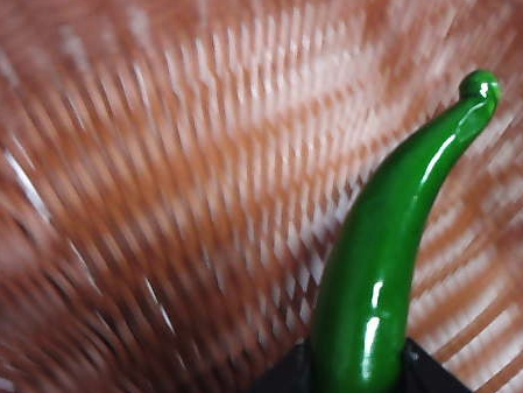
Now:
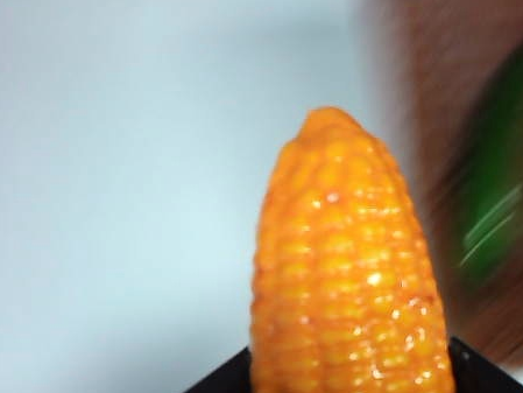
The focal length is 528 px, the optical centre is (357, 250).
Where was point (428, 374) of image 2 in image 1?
moved
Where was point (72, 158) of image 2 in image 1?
out of view
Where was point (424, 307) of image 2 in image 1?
moved
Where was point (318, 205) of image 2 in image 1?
out of view
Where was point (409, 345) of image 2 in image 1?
moved
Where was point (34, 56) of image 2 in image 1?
out of view
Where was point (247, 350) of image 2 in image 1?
on the gripper
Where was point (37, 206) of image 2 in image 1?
out of view
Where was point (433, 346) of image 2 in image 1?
moved
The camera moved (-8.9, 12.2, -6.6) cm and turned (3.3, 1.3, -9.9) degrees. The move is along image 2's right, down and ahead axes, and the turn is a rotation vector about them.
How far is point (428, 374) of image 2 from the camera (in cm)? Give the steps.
In image 1: it moved, so can't triangulate
Estimated depth ≈ 10.3 cm
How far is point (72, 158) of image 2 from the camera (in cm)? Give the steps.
In image 1: out of view, so can't triangulate
Estimated depth ≈ 33.5 cm
